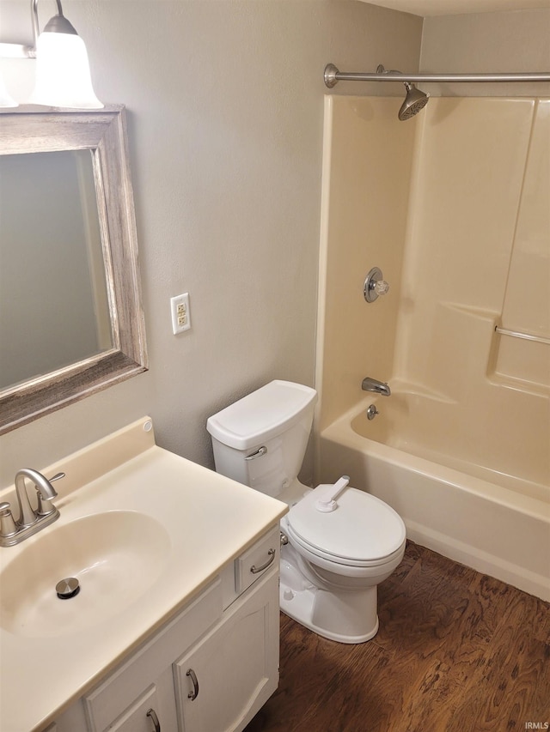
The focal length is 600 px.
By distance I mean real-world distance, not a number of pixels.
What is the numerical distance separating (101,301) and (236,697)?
42.9 inches

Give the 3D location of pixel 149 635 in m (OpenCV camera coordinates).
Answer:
(-0.25, 0.53, 1.17)

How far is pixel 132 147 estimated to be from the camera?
1456 mm

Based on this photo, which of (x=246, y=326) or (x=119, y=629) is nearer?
(x=119, y=629)

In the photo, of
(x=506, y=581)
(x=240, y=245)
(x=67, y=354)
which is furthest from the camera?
(x=506, y=581)

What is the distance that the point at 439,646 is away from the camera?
79.4 inches

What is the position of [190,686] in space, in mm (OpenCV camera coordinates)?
(-193, 734, 1371)

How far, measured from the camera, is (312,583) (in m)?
2.08

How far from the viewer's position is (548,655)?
1.97 metres

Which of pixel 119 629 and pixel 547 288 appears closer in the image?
pixel 119 629

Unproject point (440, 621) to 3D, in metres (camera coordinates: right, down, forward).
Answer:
(0.58, 0.90, 2.11)

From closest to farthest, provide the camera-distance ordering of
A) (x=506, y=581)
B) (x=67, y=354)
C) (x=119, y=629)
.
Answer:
(x=119, y=629), (x=67, y=354), (x=506, y=581)

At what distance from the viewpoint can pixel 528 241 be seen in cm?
251

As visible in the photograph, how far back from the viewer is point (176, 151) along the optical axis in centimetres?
157

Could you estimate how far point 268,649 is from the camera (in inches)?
65.6

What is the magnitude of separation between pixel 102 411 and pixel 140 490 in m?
0.23

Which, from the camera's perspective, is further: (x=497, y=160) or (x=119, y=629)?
(x=497, y=160)

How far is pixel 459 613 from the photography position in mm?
2143

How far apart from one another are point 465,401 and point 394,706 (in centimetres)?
143

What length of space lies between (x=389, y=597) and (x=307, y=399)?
33.2 inches

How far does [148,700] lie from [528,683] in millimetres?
1262

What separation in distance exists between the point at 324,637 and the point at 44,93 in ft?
5.97

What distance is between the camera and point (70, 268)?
1.43m
